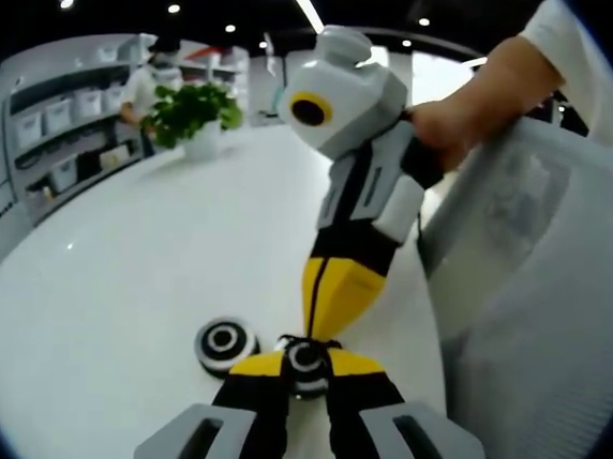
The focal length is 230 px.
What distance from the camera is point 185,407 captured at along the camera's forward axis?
9.5cm

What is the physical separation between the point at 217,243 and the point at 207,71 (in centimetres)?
357.1

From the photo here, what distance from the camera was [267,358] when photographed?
92 mm

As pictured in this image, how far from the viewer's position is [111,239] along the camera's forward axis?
0.899 feet

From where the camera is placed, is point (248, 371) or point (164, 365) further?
point (164, 365)

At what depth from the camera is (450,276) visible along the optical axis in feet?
0.658

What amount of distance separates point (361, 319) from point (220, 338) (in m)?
0.103

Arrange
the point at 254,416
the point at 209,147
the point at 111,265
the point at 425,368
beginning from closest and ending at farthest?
the point at 254,416, the point at 425,368, the point at 111,265, the point at 209,147

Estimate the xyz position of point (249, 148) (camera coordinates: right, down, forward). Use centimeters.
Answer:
(-21.0, -30.5, 79.3)

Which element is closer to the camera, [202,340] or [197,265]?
[202,340]

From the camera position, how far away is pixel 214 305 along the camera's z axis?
0.567ft

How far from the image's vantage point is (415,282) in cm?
19.0

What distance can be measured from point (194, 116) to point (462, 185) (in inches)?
28.37

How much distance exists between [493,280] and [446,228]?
0.289ft

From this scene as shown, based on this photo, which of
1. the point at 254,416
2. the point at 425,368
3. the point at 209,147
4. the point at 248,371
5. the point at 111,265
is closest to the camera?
the point at 254,416

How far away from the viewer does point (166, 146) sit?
63.2 cm

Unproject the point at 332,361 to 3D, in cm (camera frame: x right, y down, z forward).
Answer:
(1.3, 6.1, 9.3)

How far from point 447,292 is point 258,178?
0.400 meters

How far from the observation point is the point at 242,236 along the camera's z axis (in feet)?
0.865

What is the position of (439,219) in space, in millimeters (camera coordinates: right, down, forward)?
(155, -14, 233)

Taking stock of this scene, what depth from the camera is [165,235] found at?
27.5 centimetres

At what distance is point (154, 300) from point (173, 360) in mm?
74

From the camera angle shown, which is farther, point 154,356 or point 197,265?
point 197,265
